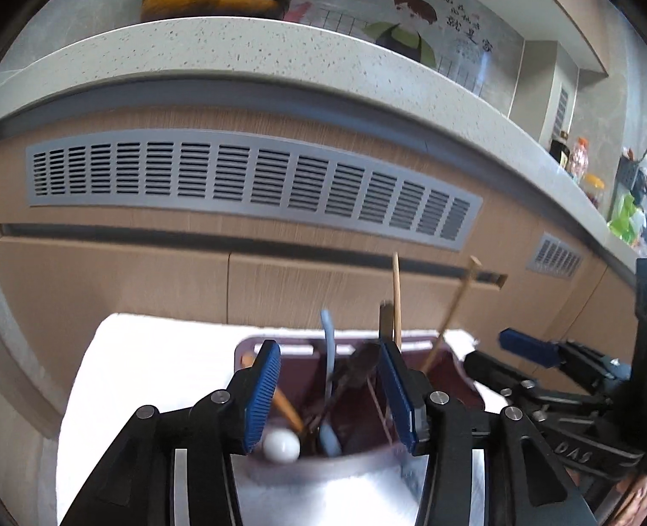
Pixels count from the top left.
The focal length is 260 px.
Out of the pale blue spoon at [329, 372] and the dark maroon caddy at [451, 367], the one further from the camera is the dark maroon caddy.
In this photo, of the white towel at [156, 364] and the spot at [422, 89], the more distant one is the white towel at [156, 364].
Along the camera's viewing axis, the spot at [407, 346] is 21 cm out.
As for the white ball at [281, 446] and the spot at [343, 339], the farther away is the spot at [343, 339].
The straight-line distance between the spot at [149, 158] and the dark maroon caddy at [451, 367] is 34 cm.
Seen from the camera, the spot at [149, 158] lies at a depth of 20 cm.
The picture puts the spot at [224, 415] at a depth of 7 cm.
